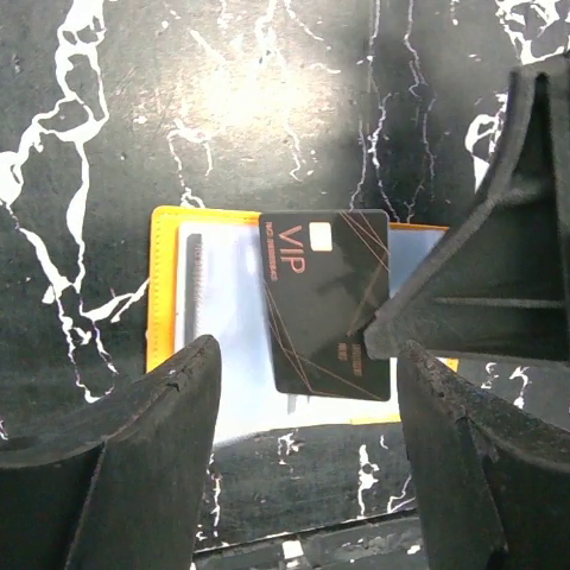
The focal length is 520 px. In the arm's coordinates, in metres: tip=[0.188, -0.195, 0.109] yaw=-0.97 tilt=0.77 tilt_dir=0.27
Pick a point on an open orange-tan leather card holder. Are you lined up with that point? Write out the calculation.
Open orange-tan leather card holder: pixel (162, 285)
Spot straight below the gripper: (246, 296)
Gap right in the image ≈ -0.038 m
Gap up in the image ≈ 0.007 m
Image right, in the arm's axes = (cos(yaw), sin(yaw)) = (cos(-0.97), sin(-0.97)) = (0.565, -0.825)
Image up, in the arm's axes = (-sin(yaw), cos(yaw)) = (0.825, 0.565)
Move = gap right × image right + gap up × image up = -0.038 × (0.565, -0.825) + 0.007 × (0.825, 0.565) = (-0.016, 0.035) m
Goal = tip + move = (0.188, -0.195) + (-0.016, 0.035) = (0.172, -0.160) m
Length of the move = √((-0.016)² + 0.035²) = 0.038 m
Lined up (within 0.02 m)? 0.038 ≥ 0.02, so no
